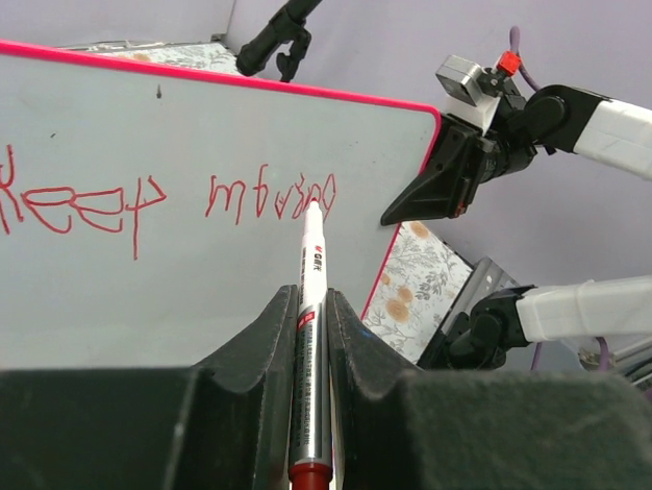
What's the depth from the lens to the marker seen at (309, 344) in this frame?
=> 4.4 in
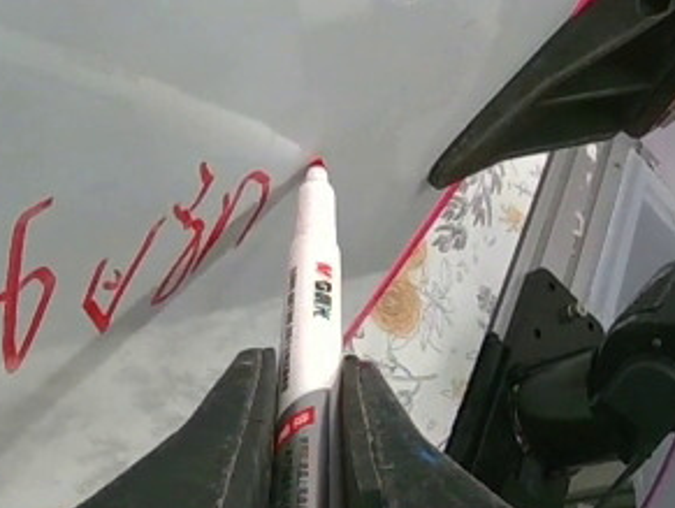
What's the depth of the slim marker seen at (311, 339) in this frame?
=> 5.6 in
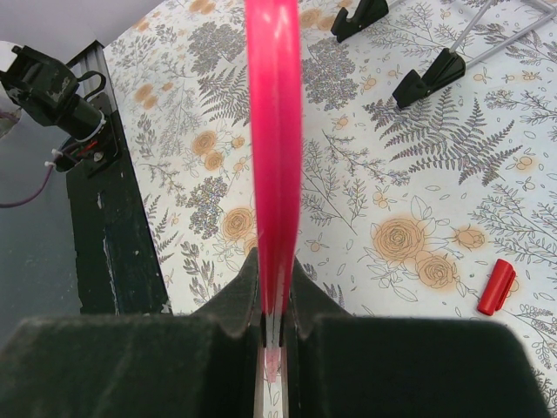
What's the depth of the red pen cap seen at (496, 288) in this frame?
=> 9.8 in
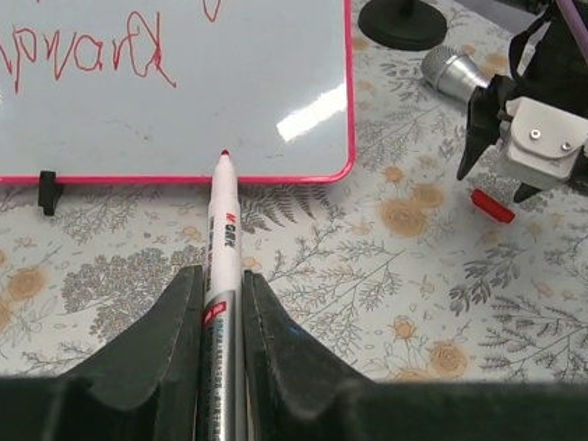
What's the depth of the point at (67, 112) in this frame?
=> 18.3 in
